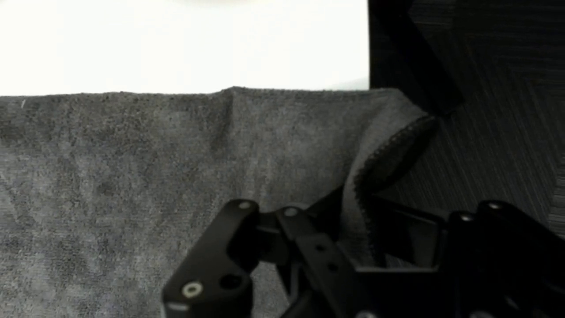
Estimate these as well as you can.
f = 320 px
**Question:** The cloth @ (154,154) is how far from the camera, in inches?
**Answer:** 7.5 in

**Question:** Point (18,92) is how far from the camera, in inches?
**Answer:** 8.5 in

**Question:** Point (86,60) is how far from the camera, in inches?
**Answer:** 8.0 in

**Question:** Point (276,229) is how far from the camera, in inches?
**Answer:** 4.6 in

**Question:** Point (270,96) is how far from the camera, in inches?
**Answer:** 7.1 in

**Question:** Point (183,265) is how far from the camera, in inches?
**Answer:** 3.7 in

